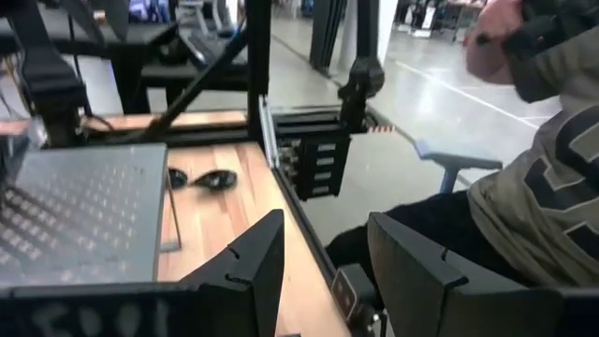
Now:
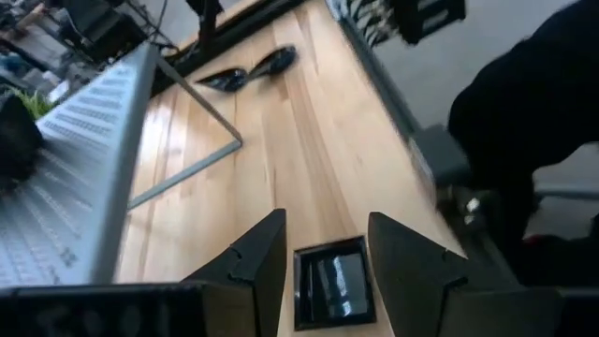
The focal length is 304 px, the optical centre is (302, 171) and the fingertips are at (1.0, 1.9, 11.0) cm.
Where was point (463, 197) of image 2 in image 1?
[369, 313]
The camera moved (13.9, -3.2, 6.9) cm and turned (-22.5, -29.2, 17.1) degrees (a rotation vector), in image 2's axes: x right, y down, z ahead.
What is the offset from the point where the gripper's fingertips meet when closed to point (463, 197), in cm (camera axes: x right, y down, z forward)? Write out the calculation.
In image 1: (369, 313)
Lens distortion: small
Corrected for the turn = (369, 313) rotated by (22.5, 29.2, -17.1) degrees = (587, 149)
Parallax in x = 587 - 463 = 124 px
Pixels from centre = 587 - 302 = 285 px
Depth = (focal length × move right - pixels from centre × move ahead) / parallax = (304 × 13.9 - 285 × 6.9) / 124 = (4225.6 - 1966.5) / 124 = 2259.1 / 124 = 18.2 cm
Right of the camera ≈ 9.8 cm
Down from the camera ≈ 1.6 cm
From the fingertips = (right, down, depth) - fingertips = (9.8, 1.6, 18.2) - (1.0, 1.9, 11.0) = (8.8, -0.3, 7.2) cm
Between the fingers? no
